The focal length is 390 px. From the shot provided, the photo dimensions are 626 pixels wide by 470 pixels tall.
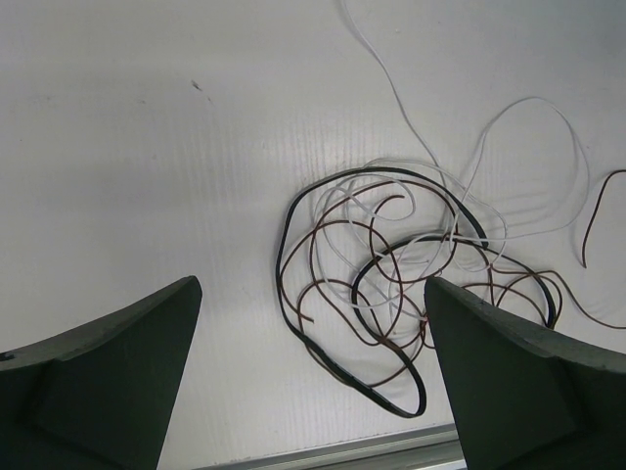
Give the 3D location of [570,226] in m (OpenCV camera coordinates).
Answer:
(0.217, -0.017, 0.293)

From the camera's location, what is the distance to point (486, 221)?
0.283 meters

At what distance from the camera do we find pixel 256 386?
11.16 inches

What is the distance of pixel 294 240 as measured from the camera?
0.863 ft

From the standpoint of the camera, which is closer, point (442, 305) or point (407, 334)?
point (442, 305)

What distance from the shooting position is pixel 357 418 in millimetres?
304

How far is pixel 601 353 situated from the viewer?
0.240 feet

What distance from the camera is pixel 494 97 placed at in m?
0.261

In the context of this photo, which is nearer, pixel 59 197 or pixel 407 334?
pixel 59 197

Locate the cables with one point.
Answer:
[391,283]

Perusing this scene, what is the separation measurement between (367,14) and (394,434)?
314 mm

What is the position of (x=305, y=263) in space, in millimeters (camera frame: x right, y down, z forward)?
(4, 12, 268)

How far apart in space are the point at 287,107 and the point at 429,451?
303mm

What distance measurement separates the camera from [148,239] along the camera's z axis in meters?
0.247

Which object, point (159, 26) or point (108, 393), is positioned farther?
point (159, 26)

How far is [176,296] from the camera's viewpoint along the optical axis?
127 millimetres

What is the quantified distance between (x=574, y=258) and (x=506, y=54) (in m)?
0.170

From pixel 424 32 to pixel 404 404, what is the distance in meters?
0.277
